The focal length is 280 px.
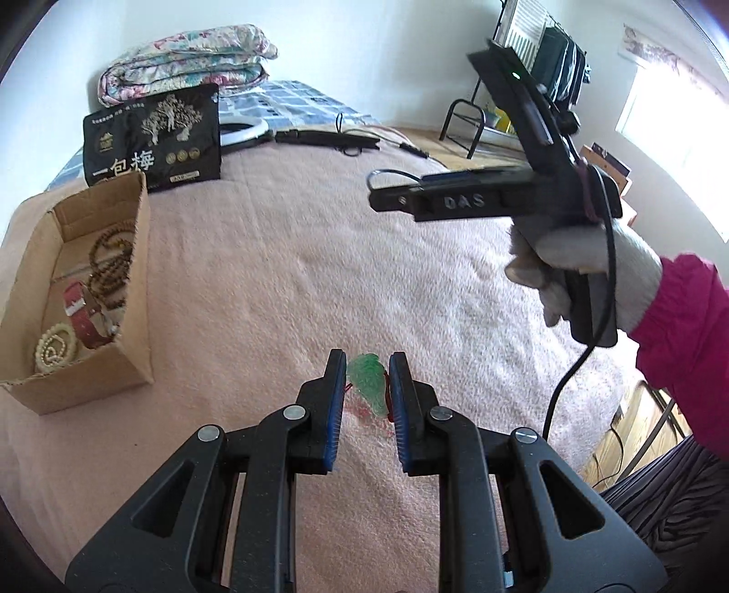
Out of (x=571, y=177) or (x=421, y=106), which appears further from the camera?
(x=421, y=106)

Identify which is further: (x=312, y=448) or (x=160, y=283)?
(x=160, y=283)

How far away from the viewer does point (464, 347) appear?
0.821ft

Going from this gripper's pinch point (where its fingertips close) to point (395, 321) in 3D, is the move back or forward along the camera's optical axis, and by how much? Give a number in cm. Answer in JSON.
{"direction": "forward", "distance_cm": 12.4}

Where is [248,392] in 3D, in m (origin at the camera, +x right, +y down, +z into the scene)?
(-0.085, 0.076, 0.181)

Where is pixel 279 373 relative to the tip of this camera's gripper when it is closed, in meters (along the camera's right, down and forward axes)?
(-0.065, 0.030, 0.067)

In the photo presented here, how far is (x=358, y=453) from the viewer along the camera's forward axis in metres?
0.170

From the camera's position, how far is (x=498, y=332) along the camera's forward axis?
0.270 m

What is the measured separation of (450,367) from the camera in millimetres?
232

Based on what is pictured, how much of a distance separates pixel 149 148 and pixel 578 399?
64.0 centimetres

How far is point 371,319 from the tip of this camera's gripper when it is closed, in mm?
119

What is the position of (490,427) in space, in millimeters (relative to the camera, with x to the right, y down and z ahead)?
(104, 117, 198)

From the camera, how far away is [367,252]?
306 millimetres

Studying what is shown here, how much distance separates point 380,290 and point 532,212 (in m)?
0.172

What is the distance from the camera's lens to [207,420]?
15.9 centimetres

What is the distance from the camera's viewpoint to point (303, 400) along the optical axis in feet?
0.294

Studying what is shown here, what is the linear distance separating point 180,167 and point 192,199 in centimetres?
6.3

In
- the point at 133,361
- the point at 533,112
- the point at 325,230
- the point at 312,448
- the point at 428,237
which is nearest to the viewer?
the point at 312,448

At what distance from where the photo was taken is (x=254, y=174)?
1.263 feet

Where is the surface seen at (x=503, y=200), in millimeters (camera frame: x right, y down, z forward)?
(72, -45, 129)

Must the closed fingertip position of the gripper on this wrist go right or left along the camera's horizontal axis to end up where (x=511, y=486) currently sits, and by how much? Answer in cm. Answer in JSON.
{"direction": "right", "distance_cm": 4.1}

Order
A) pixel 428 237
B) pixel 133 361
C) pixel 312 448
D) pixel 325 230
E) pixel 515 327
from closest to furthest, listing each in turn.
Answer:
pixel 312 448, pixel 133 361, pixel 515 327, pixel 325 230, pixel 428 237

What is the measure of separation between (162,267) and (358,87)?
181.6 cm

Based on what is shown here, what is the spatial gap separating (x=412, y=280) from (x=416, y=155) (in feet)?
1.313

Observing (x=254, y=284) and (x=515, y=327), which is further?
(x=515, y=327)

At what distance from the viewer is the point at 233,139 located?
41.1 cm

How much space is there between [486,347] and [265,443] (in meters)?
0.239
